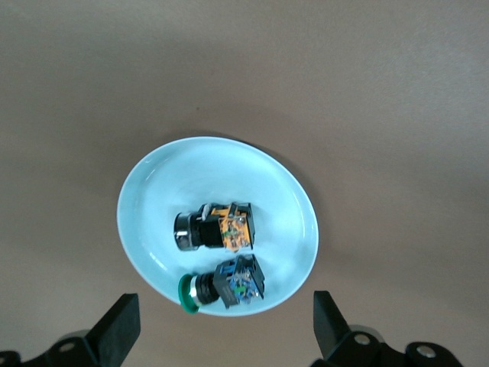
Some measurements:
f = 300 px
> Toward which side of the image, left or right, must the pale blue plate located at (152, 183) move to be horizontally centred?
right
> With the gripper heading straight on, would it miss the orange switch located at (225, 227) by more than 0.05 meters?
no
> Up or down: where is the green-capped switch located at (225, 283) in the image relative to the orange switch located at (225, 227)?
down
